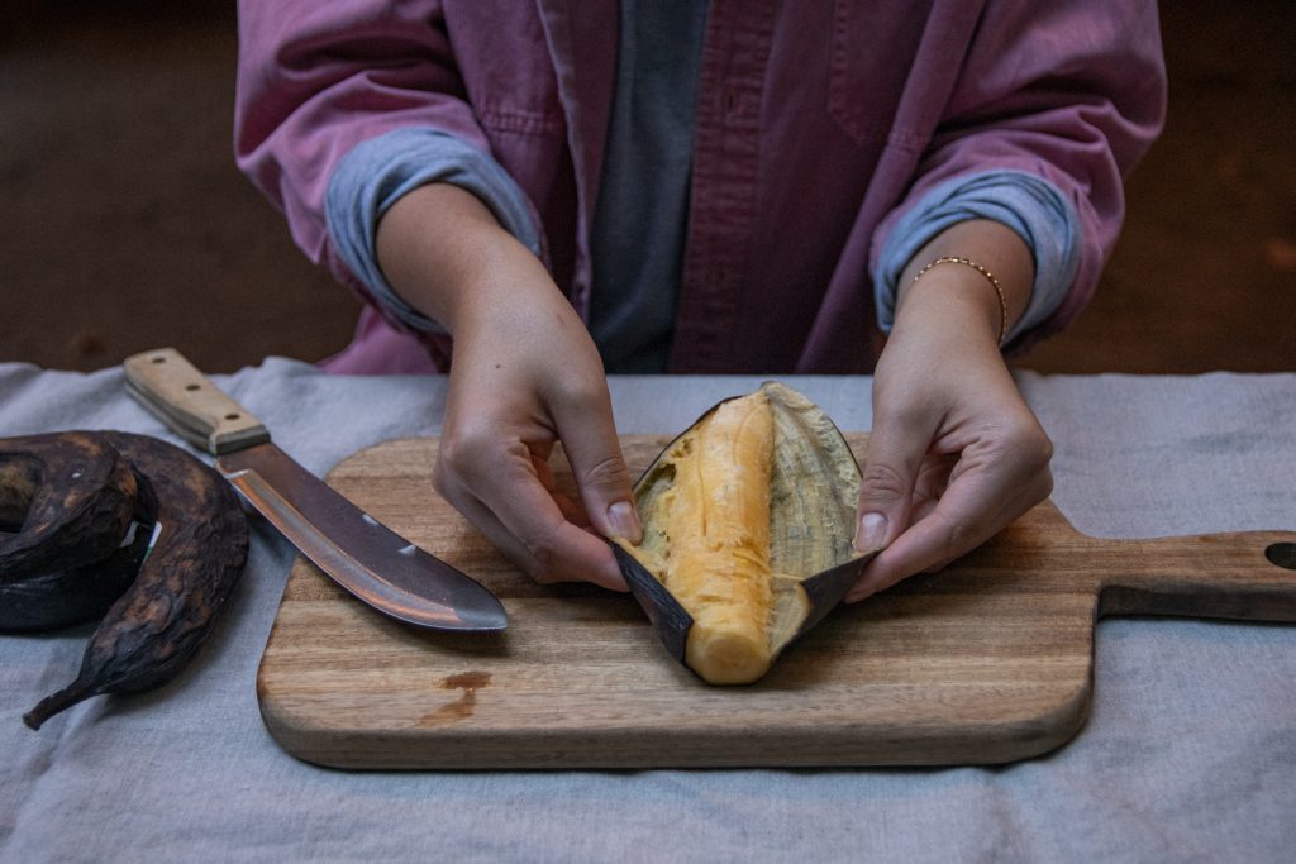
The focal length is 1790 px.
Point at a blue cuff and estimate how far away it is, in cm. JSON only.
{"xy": [401, 176], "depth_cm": 103.0}
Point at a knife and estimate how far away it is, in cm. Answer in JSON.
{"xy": [311, 504], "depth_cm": 95.1}
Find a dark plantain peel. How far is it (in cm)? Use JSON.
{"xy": [162, 581], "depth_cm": 87.8}
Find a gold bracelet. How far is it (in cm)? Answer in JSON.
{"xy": [984, 273], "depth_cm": 100.0}
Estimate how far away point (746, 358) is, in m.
1.216
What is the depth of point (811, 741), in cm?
81.3
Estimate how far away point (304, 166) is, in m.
1.076
